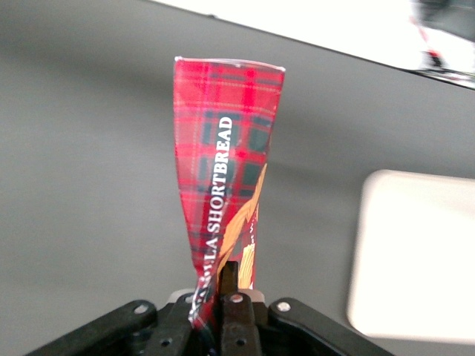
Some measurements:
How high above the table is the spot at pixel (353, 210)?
Roughly 0 mm

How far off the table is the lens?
Roughly 436 mm

